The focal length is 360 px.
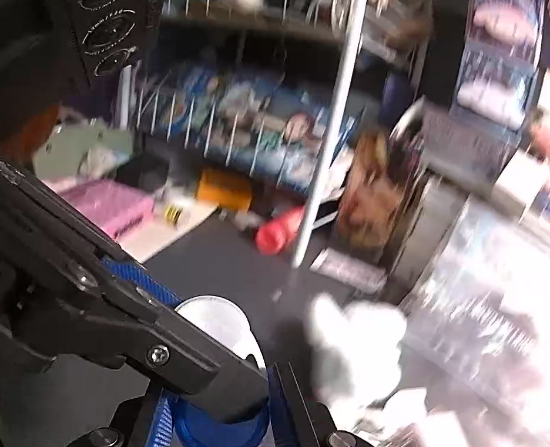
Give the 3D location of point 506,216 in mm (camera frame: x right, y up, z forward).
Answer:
(234, 17, 311)

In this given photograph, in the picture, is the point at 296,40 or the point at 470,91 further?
the point at 296,40

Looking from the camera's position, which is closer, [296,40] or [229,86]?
[229,86]

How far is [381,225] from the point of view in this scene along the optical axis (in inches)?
16.78

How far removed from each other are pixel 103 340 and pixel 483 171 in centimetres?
38.2

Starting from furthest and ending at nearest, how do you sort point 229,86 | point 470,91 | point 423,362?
point 229,86 > point 470,91 > point 423,362

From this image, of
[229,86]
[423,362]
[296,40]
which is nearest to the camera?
[423,362]

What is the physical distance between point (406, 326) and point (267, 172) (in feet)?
0.721

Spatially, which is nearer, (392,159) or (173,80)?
(392,159)

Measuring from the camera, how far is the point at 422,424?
0.208 metres

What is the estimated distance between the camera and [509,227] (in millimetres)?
302

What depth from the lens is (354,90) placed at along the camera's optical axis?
1.851 ft

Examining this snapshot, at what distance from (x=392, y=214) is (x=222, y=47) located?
446 millimetres

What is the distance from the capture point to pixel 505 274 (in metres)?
0.288

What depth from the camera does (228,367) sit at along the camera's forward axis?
9.2 cm

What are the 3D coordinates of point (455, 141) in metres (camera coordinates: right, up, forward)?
(0.197, 0.094, 0.352)

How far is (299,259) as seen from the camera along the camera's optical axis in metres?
0.395

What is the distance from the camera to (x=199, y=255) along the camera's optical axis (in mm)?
374

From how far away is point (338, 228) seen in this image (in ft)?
1.521

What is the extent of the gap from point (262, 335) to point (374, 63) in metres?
0.403

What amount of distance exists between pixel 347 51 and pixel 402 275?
10.17 inches

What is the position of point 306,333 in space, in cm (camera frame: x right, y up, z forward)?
(2.9, -9.4, 30.3)

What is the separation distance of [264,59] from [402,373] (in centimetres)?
56.0
